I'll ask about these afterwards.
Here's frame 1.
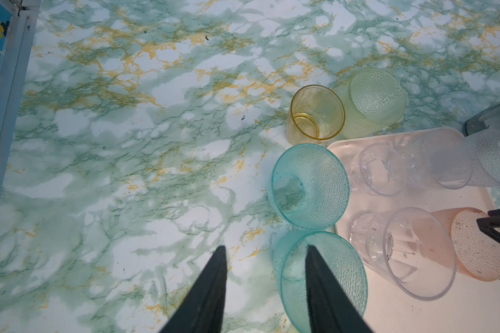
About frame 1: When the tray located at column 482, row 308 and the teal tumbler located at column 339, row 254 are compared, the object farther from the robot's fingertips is the tray.
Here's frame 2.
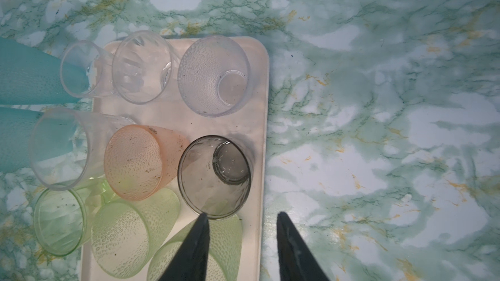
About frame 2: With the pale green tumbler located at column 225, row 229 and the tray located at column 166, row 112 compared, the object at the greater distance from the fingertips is the tray.
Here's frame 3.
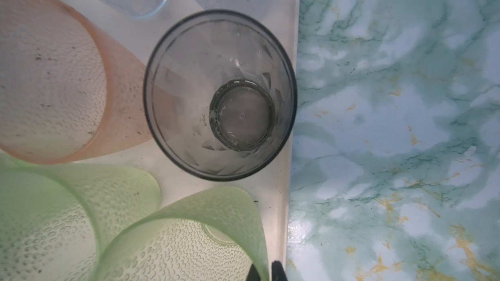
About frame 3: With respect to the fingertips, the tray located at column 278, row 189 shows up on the right side of the frame.
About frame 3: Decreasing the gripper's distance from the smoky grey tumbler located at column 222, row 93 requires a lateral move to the left.
